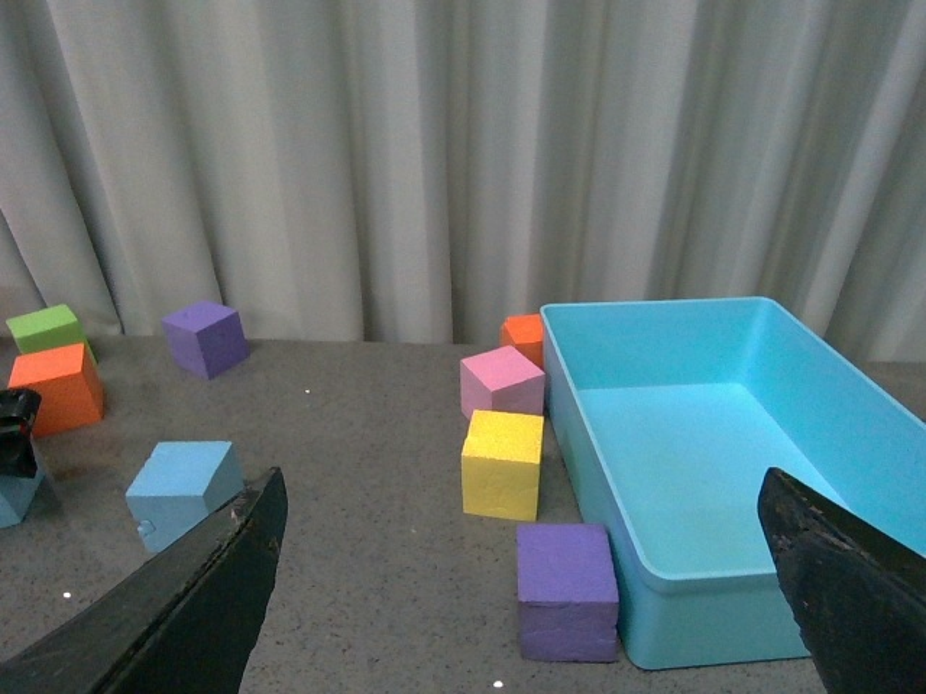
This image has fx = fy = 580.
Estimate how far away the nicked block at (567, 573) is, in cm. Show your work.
Actual span ≈ 8.0 cm
Endpoints: (567, 525), (567, 660)
Span in the image = 660 − 525 = 135 px
Distance from the camera = focal length × actual span / span in the image = 580 × 8.0 / 135 = 34.4 cm
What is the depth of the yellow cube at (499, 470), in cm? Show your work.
Actual span ≈ 8.2 cm
Endpoints: (496, 517), (504, 413)
Span in the image = √((504 − 496)² + (517 − 413)²) = 104 px
Distance from the camera = focal length × actual span / span in the image = 580 × 8.2 / 104 = 45.7 cm
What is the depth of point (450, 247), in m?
0.678
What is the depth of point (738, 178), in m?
0.625
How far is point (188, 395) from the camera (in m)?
0.612
